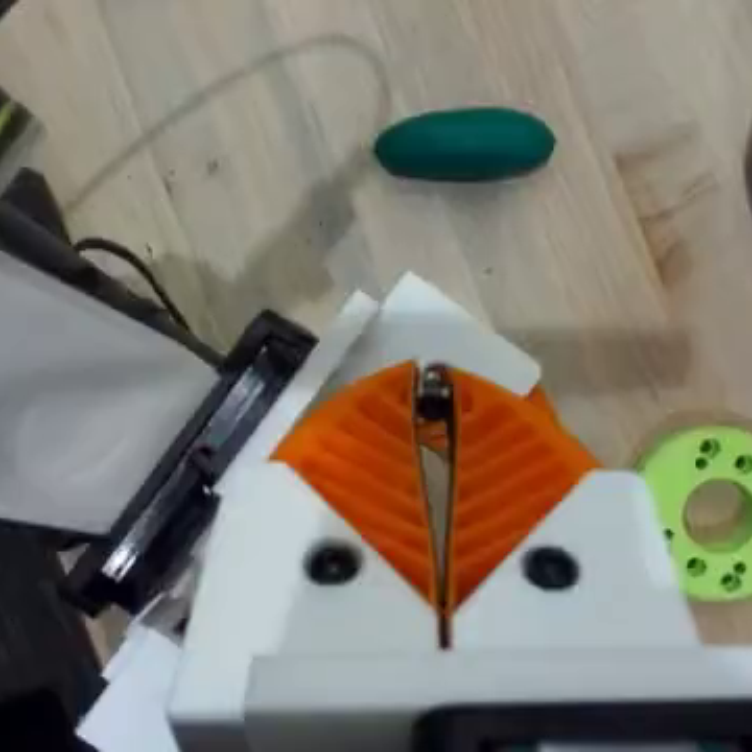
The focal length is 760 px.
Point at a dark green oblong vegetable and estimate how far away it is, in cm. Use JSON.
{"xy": [475, 145], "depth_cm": 37.3}
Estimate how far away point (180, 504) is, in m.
0.223
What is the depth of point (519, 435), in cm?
15.2
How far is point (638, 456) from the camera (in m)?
0.402
